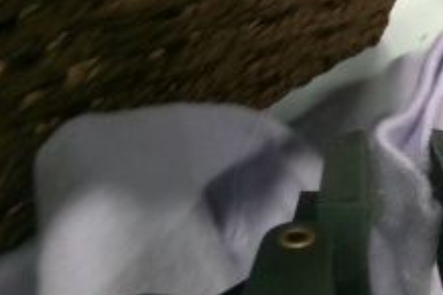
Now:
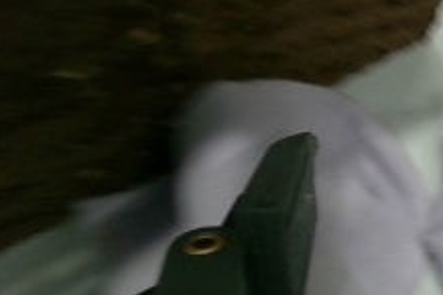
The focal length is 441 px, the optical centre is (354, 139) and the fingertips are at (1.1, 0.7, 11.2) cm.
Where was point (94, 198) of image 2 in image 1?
out of view
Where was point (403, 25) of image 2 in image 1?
[345, 29]
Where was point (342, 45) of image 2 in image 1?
[275, 58]
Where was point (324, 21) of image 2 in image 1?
[248, 32]
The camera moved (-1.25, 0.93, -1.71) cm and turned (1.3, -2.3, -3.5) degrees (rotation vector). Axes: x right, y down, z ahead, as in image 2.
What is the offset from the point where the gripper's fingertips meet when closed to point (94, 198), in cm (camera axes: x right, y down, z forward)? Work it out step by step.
In image 1: out of view, so can't triangulate
Estimated depth ≈ 12.8 cm
Right of the camera = (x - centre x) · depth / focal length = (94 - 354) · 12.8 / 441 = -7.5 cm
Down from the camera = (y - centre y) · depth / focal length = (198 - 139) · 12.8 / 441 = 1.7 cm
From the fingertips = (right, down, depth) - fingertips = (-7.5, 1.7, 12.8) - (1.1, 0.7, 11.2) = (-8.6, 1.0, 1.6) cm
If I closed now, would that point be between the fingertips? no
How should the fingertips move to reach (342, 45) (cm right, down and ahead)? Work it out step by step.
In image 1: (275, 58)
Lens distortion: small
Corrected for the turn = (275, 58) rotated by (-1.3, 2.3, 3.5) degrees = (298, 65)
Shift in x = 298 - 342 = -44 px
Pixels from centre = 298 - 354 = -56 px
Depth = (focal length · move right - pixels from centre · move ahead) / shift = (441 · (-1.25) - (-56) · (-1.71)) / (-44) = (-551.25 - 95.76) / (-44) = -647.01 / (-44) = 14.7 cm
Right of the camera = (x - centre x) · depth / focal length = (342 - 354) · 14.7 / 441 = -0.4 cm
Down from the camera = (y - centre y) · depth / focal length = (45 - 139) · 14.7 / 441 = -3.1 cm
From the fingertips = (right, down, depth) - fingertips = (-0.4, -3.1, 14.7) - (1.1, 0.7, 11.2) = (-1.5, -3.8, 3.5) cm
If I closed now, would that point be between the fingertips? no
